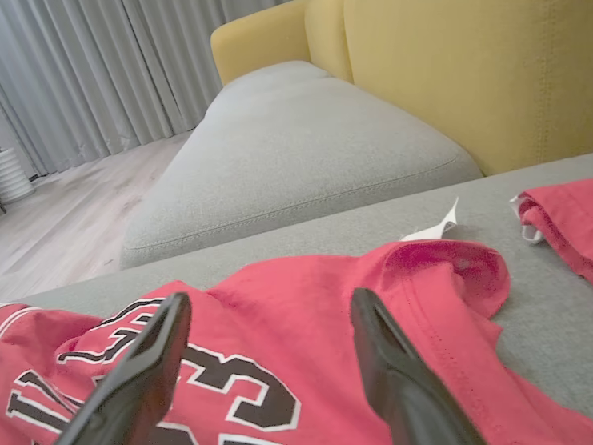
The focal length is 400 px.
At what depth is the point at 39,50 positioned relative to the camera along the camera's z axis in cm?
322.9

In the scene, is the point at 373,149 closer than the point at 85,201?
Yes

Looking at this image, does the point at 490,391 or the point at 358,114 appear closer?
the point at 490,391

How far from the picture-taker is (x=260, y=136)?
2.622ft

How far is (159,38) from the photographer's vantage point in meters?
3.30

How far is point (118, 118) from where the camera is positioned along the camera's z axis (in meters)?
3.49

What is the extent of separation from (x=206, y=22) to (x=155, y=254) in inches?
126.91

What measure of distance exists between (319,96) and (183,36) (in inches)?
106.34

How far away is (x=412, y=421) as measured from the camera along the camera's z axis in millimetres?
70

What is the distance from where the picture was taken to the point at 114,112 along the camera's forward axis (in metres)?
3.47

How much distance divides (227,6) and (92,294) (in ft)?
11.18

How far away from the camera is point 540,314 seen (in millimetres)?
208

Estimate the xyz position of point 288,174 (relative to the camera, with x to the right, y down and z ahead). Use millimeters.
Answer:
(-13, -70, 601)

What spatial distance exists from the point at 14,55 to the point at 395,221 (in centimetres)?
398.8

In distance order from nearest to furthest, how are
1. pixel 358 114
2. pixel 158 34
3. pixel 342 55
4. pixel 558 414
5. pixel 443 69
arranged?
pixel 558 414, pixel 443 69, pixel 358 114, pixel 342 55, pixel 158 34

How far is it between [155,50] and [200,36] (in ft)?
1.27

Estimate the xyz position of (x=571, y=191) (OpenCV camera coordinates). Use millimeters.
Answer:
(161, -17, 247)

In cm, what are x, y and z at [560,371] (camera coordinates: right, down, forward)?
(11.7, 6.6, 17.5)

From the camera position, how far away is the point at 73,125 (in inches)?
136.61

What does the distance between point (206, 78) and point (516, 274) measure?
354.9 centimetres

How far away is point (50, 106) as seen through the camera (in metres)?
3.39

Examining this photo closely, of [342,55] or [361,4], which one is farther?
[342,55]

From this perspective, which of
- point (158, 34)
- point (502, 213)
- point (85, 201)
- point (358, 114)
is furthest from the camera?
point (158, 34)
